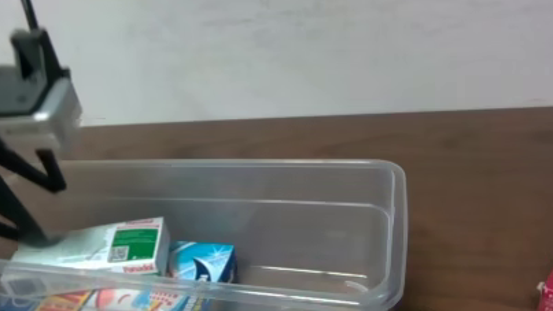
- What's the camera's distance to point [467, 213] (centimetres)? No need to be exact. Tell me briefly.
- Looking through the camera, point [467, 213] is about 40 centimetres away.
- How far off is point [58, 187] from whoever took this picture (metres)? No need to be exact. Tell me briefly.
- Measured from the camera, point [58, 187] is 0.34 metres away.
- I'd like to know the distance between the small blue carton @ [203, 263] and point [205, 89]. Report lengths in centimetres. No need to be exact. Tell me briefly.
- The actual distance between the small blue carton @ [203, 263] and point [205, 89] is close to 38 centimetres.
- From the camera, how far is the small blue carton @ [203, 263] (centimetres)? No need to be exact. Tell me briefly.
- From the viewpoint of this photo, the small blue carton @ [203, 263] is 33 centimetres away.
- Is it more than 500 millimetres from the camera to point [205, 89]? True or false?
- True.
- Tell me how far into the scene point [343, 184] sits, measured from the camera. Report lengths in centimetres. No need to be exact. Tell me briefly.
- In this image, the depth of point [343, 184] is roughly 31 centimetres.
